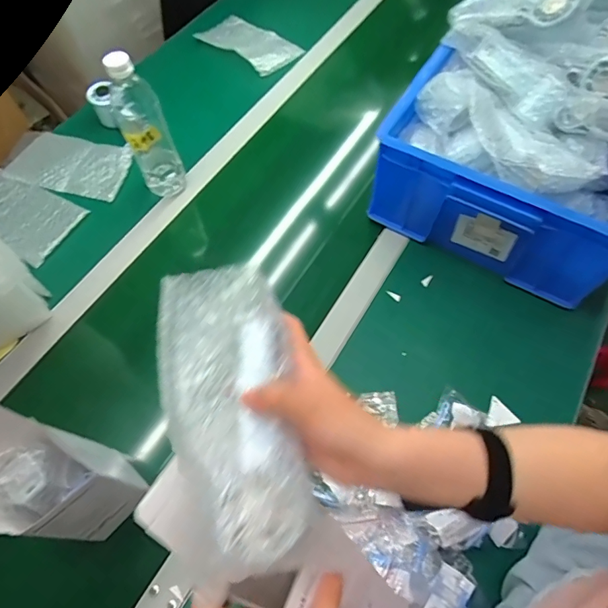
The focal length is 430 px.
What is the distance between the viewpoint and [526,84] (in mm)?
559

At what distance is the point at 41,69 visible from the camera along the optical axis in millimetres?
1460

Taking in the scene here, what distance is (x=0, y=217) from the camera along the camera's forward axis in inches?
27.40

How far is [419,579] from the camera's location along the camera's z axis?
0.438m

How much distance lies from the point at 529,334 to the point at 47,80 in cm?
168.2

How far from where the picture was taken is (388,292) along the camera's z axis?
63.4 cm

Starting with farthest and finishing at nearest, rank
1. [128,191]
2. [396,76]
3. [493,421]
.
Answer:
[396,76] > [128,191] > [493,421]

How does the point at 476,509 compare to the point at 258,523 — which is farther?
the point at 476,509

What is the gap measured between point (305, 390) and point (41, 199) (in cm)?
65.9

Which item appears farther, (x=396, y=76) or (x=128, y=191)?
(x=396, y=76)

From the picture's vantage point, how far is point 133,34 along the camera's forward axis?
1486mm

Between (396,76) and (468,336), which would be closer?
(468,336)

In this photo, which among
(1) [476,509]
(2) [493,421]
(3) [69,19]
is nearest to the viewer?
(1) [476,509]

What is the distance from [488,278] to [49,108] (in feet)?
5.027

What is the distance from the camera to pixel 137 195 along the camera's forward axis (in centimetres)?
72.3

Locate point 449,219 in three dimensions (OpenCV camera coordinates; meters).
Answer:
(0.208, -0.121, 0.618)

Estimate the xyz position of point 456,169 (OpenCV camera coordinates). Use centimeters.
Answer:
(18.5, -16.4, 52.3)

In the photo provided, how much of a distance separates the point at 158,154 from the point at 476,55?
0.493 m

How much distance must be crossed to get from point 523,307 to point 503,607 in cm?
38.0

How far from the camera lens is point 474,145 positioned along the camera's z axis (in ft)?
1.772

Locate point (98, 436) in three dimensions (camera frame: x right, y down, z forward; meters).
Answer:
(-0.361, 0.232, 0.754)

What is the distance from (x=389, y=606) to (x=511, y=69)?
641 mm

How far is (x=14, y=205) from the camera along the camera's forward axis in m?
0.710
